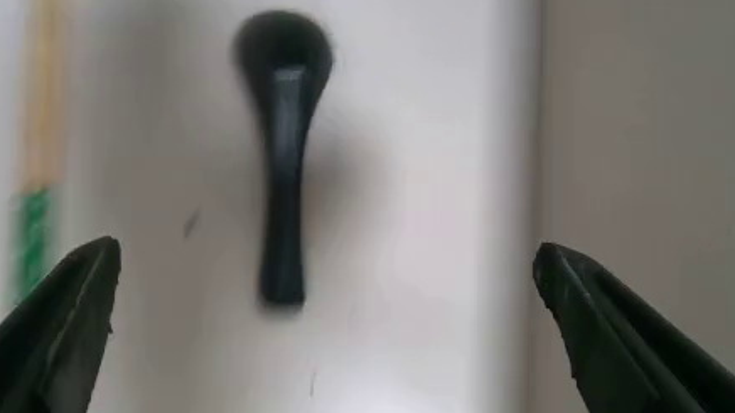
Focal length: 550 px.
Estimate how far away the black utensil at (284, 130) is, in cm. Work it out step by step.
Physical span: about 14.8 cm
Edges: (284, 12), (284, 305)
Span in pixels = 305 - 12 = 293 px
Distance from the camera = focal length * physical span / span in pixels = 550 * 14.8 / 293 = 27.8 cm
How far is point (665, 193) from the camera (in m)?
0.194
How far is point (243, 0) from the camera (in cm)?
28.6
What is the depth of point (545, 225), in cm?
26.6
